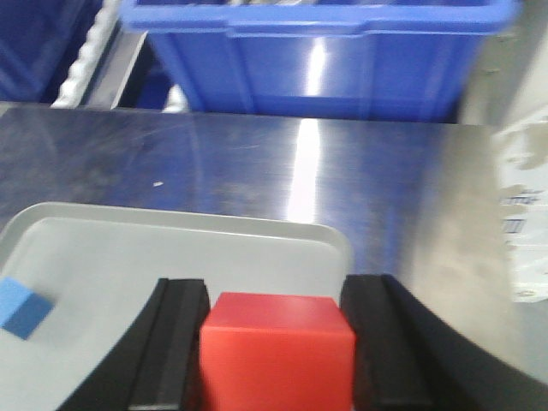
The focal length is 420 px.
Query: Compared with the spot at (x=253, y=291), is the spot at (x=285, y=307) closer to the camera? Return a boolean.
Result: True
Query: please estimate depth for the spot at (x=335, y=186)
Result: 43.0cm or so.
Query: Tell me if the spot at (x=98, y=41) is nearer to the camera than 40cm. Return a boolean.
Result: False
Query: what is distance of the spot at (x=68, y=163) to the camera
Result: Depth: 49.5cm.
